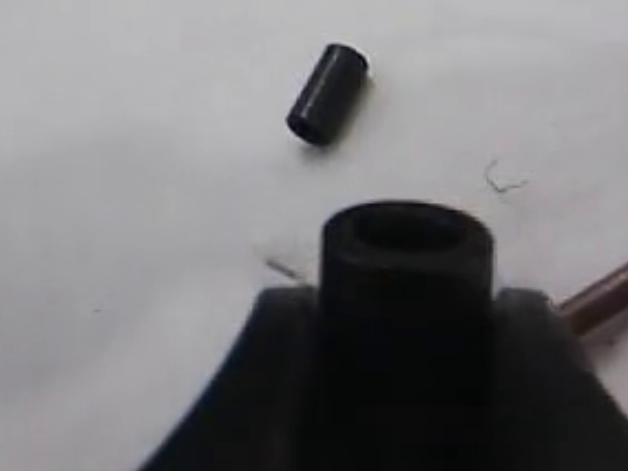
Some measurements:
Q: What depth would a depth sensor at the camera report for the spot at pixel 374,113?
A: Maybe 381 millimeters.
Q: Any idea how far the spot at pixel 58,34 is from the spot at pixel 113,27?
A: Roughly 35 millimeters.
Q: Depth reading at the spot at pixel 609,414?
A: Its depth is about 93 millimeters.
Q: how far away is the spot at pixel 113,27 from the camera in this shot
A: 493 millimeters.
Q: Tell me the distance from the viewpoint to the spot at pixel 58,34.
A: The depth is 513 millimeters.
